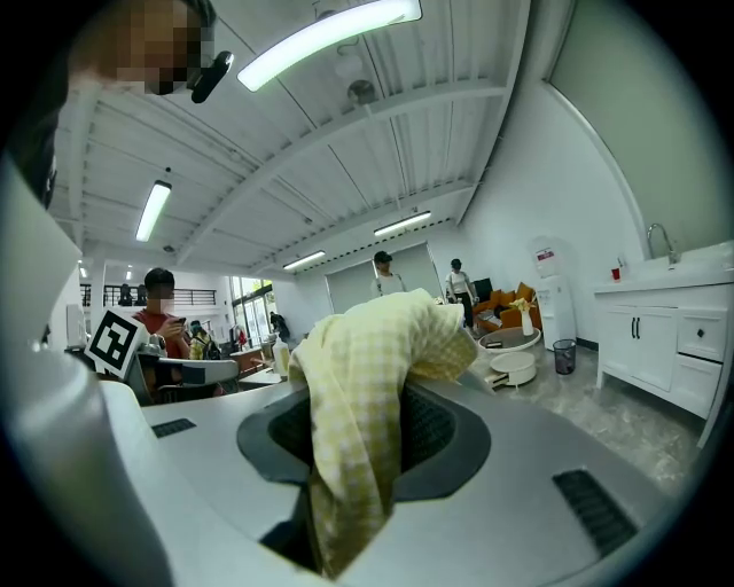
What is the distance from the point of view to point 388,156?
6.388 ft

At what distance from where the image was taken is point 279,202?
2.298 meters

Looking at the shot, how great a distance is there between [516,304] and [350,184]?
2.587 meters

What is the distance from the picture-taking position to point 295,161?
4.733 feet

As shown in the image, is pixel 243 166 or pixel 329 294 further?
pixel 329 294

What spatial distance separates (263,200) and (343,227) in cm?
158.2

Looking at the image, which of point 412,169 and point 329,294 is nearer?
point 412,169

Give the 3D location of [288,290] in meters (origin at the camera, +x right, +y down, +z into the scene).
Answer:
(-2.794, -0.021, 5.804)

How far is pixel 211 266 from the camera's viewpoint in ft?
10.302

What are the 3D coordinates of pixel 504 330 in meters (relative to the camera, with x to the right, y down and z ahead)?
(1.470, 0.427, 1.568)

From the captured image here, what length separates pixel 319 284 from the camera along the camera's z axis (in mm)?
5412

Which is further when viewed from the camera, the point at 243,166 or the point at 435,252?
the point at 435,252

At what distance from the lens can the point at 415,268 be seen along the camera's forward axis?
186.13 inches

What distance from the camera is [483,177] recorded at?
2.356 metres

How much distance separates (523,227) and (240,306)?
28.525ft

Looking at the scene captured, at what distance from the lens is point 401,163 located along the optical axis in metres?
2.119

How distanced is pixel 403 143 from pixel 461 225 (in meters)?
3.150

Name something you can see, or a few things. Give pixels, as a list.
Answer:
- clothing (357, 391)
